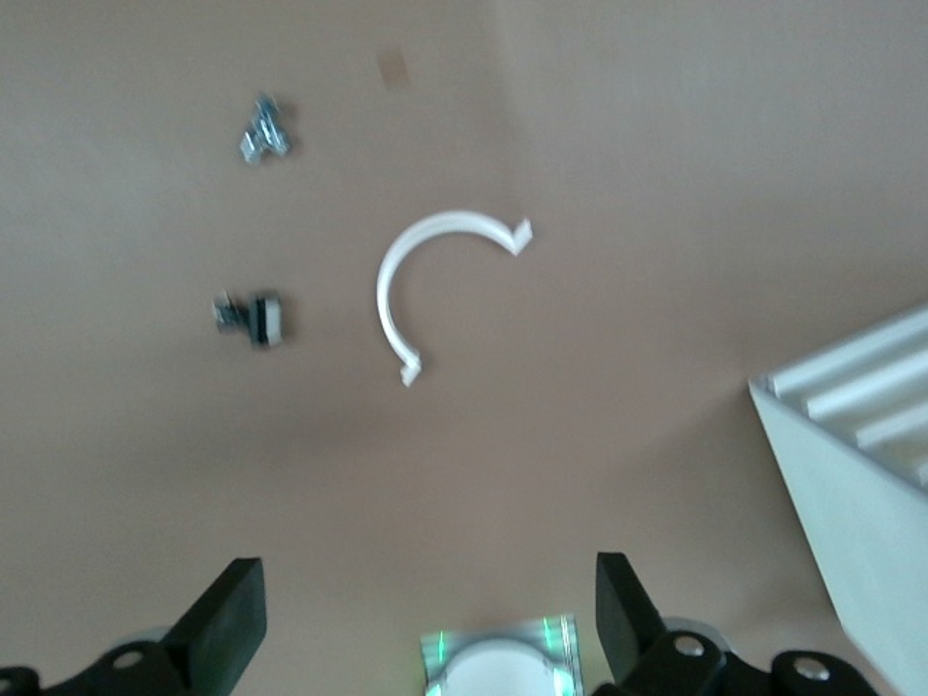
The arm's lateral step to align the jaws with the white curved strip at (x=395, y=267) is 0.063 m left.
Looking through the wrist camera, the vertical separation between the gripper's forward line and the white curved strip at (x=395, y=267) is 0.113 m up.
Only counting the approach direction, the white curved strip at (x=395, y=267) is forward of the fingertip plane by 0.404 m.
